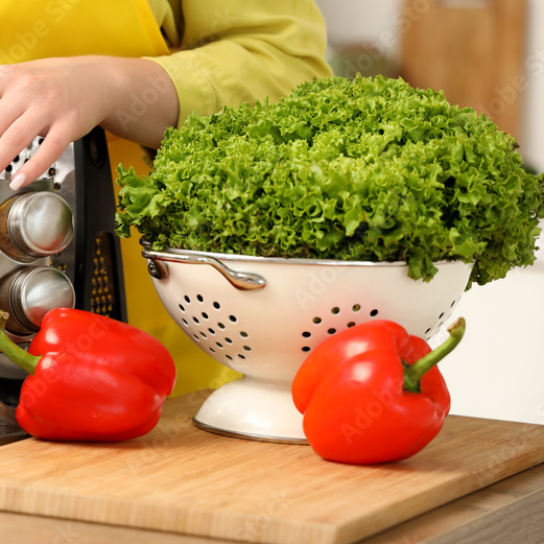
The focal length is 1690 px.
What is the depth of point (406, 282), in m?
1.147
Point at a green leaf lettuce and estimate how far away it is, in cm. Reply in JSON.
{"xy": [341, 183], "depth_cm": 111.5}
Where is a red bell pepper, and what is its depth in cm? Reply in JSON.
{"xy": [89, 377], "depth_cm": 115.7}
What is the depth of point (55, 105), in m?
1.222
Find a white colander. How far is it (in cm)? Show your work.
Position in the image: (286, 322)
Endpoints: (192, 340), (465, 287)
Size in pixels = sqrt((465 - 192)^2 + (340 - 287)^2) = 278 px
Real size: about 19.2 cm
Depth = focal length * real size / size in pixels = 1690 * 19.2 / 278 = 116.7 cm
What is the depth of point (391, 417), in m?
1.095
